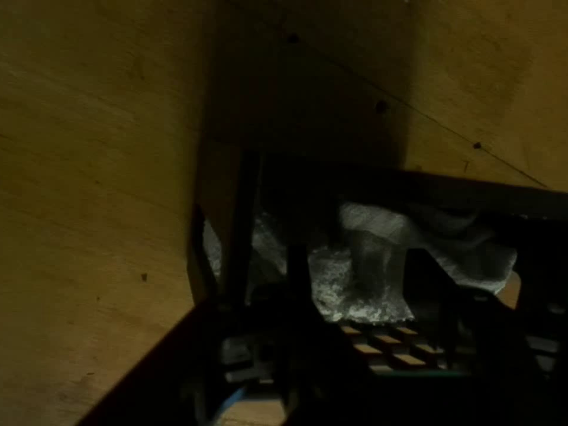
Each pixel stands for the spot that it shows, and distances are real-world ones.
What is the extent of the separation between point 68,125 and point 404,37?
7.97 inches

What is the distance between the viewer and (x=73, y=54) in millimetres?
221

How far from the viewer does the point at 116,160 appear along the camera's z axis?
236 millimetres

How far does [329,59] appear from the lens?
25.9cm

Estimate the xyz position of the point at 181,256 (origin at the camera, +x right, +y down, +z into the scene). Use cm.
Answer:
(-6.0, 2.6, 25.6)

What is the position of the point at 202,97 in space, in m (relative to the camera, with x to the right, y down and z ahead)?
(-0.046, -0.064, 0.243)

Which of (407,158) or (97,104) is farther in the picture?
(407,158)

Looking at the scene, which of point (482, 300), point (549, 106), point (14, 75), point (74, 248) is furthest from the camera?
point (549, 106)

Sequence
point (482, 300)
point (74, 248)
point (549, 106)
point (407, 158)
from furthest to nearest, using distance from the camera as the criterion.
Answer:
point (549, 106) > point (407, 158) > point (74, 248) > point (482, 300)

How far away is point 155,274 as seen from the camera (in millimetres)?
254

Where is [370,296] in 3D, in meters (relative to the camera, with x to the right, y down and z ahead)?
(0.041, 0.039, 0.206)

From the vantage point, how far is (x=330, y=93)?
0.263m

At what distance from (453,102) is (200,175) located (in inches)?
6.80

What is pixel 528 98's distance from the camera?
0.993 ft

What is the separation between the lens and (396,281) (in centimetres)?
20.6

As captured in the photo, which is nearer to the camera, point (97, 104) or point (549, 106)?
point (97, 104)

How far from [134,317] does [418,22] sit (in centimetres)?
24.9

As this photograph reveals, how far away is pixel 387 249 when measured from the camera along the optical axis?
20.6 cm

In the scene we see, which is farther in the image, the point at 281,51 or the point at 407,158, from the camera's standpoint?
the point at 407,158

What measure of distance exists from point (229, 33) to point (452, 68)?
0.477 feet

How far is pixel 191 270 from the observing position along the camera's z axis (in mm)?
238

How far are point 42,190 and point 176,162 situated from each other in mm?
71

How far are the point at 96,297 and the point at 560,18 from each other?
34.9 cm
